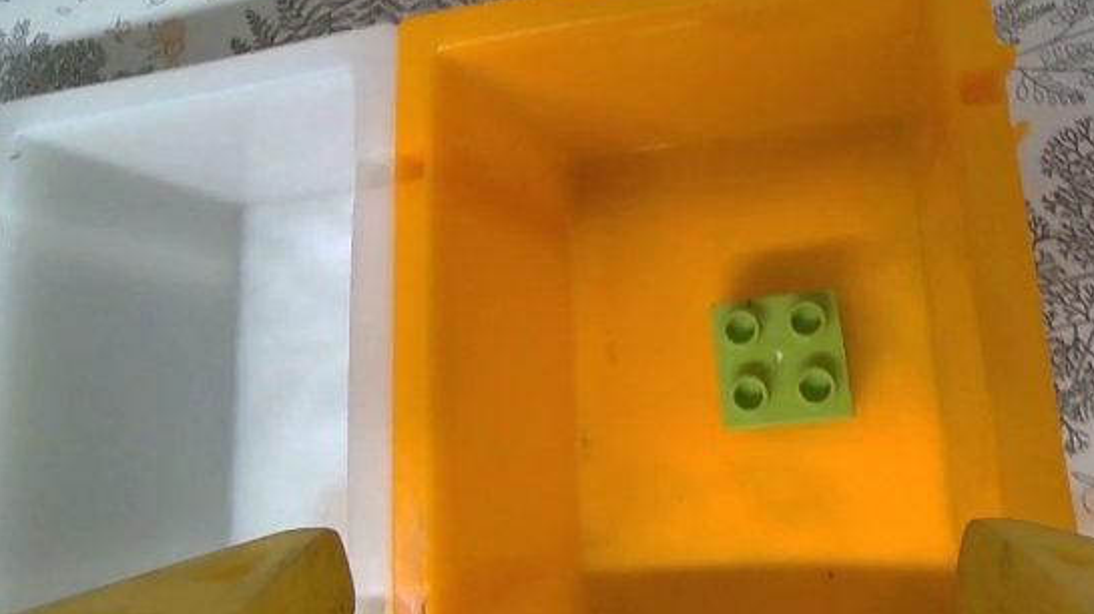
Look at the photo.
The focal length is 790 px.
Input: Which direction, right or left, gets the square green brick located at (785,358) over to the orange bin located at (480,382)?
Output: left
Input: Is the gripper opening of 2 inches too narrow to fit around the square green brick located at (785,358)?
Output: nope
